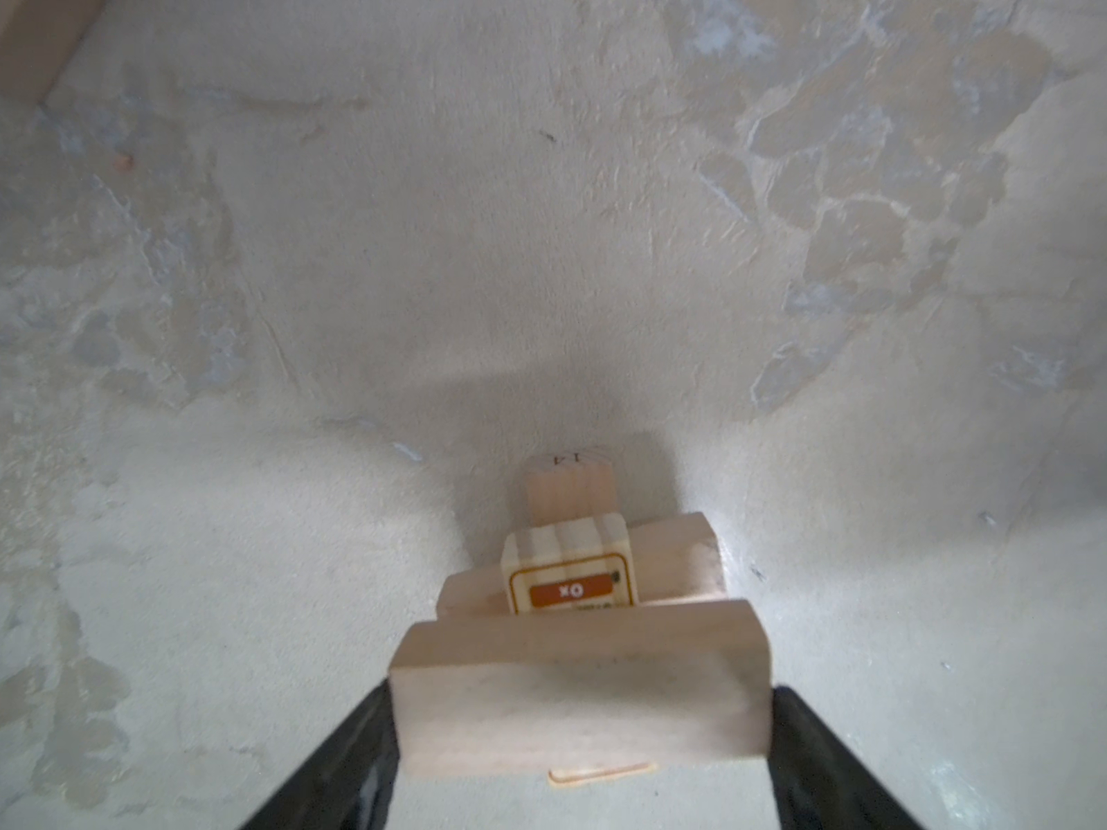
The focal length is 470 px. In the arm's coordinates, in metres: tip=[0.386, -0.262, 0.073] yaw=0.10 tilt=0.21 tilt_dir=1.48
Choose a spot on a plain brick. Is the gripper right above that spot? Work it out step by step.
Plain brick: at (577, 704)
Going straight down, the gripper lands at: (580, 669)
Offset right in the image: about -0.001 m
Offset up in the image: about -0.002 m
Image right, in the arm's axes = (cos(yaw), sin(yaw)) = (cos(0.10), sin(0.10)) = (0.995, 0.100)
Image up, in the arm's axes = (-sin(yaw), cos(yaw)) = (-0.100, 0.995)
Move = offset right * image right + offset up * image up = -0.001 * (0.995, 0.100) + (-0.002) * (-0.100, 0.995) = (-0.001, -0.002) m
Goal = tip + move = (0.386, -0.262) + (-0.001, -0.002) = (0.385, -0.264) m
Distance to move = sqrt((-0.001)^2 + (-0.002)^2) = 0.002 m
Lined up (within 0.02 m)? 0.002 < 0.02, so yes
